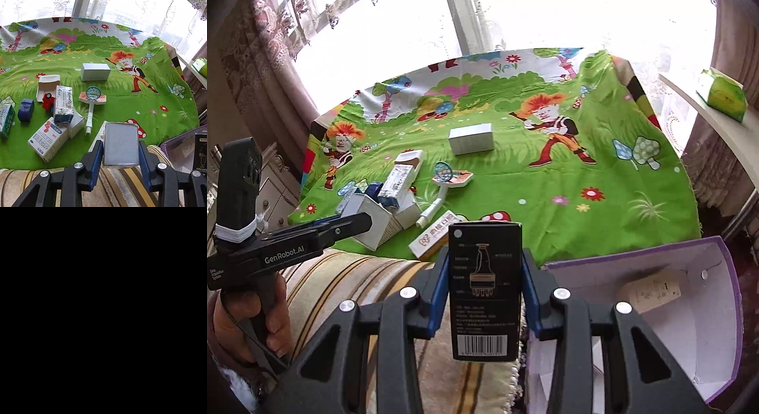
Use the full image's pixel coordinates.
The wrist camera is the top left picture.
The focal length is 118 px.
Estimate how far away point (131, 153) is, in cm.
10.3
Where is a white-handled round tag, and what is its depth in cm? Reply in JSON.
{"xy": [93, 97], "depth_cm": 26.0}
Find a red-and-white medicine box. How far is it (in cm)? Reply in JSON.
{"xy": [48, 139], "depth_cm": 16.4}
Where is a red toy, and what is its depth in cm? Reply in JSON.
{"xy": [48, 101], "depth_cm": 21.7}
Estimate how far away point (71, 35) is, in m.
0.429
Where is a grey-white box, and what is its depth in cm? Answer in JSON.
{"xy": [120, 144], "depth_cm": 10.5}
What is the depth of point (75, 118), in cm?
21.0
